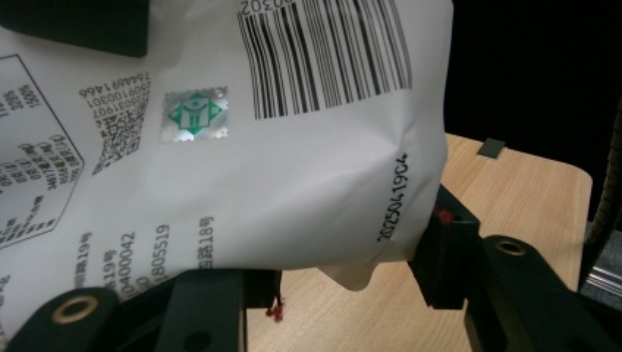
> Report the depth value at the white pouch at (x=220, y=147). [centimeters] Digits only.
7.1
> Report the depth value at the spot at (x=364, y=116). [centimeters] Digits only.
6.7
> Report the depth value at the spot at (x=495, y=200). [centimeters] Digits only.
29.0
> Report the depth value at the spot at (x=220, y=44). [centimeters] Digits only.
7.5
